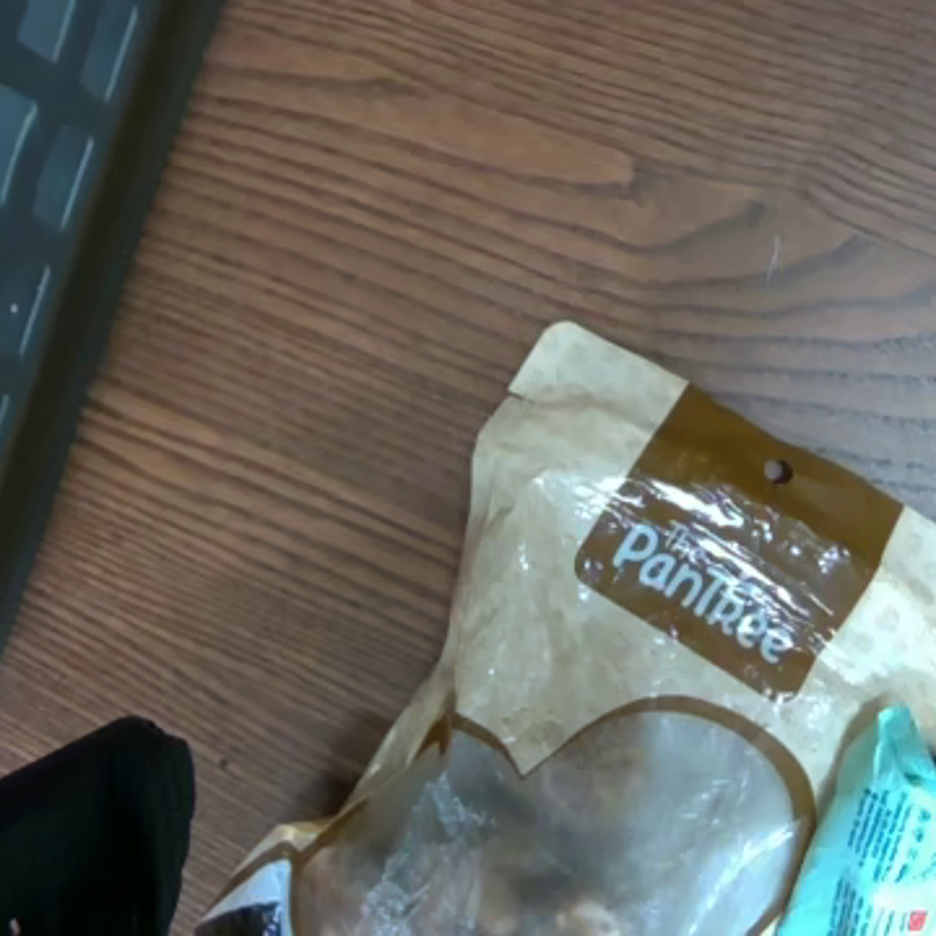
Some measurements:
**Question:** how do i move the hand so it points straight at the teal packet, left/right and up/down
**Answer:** right by 0.078 m, down by 0.107 m

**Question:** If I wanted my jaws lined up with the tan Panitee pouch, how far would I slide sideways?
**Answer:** right by 0.036 m

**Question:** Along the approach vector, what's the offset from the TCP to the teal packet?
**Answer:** 0.070 m

